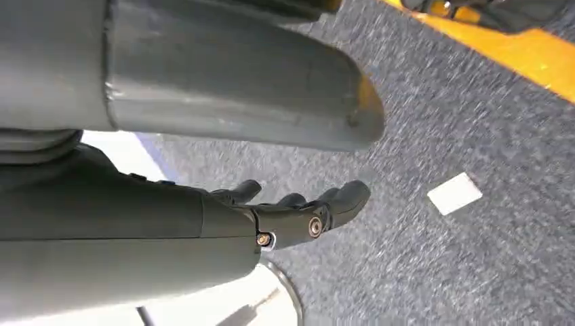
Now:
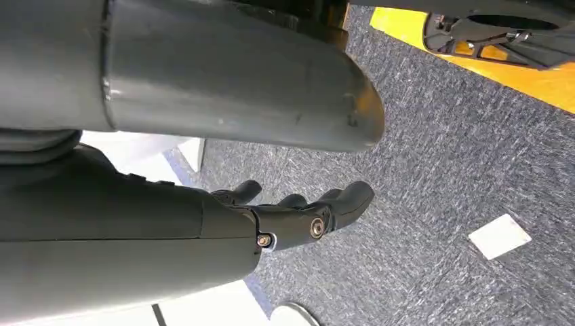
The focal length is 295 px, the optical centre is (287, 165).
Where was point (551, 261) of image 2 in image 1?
[496, 214]
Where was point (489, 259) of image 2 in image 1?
[444, 215]
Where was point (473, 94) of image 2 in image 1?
[444, 57]
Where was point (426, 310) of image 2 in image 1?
[385, 261]
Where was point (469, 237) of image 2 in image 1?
[428, 195]
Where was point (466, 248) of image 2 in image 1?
[424, 205]
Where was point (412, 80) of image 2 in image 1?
[386, 39]
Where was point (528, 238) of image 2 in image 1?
[479, 195]
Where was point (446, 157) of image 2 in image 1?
[413, 119]
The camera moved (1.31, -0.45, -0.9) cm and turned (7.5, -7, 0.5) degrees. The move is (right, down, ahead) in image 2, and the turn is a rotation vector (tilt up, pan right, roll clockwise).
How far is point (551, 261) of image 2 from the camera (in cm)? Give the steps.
Same point in image 1: (496, 214)
Lens distortion: small
Corrected for the turn = (496, 214) rotated by (-7.5, 7, -0.5) degrees = (565, 260)
Shift in x = 565 − 551 = 14 px
Pixels from centre = 565 − 287 = 278 px
Depth = (focal length × move right − pixels from centre × move ahead) / shift = (295 × 1.31 − 278 × (-0.9)) / 14 = (386.45 − (-250.2)) / 14 = 636.65 / 14 = 45.5 cm
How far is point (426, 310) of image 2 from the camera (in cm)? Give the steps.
Same point in image 1: (385, 261)
Lens distortion: small
Corrected for the turn = (385, 261) rotated by (-7.5, 7, -0.5) degrees = (435, 311)
Shift in x = 435 − 426 = 9 px, too small to triangulate
Estimated depth ≈ 63.0 cm
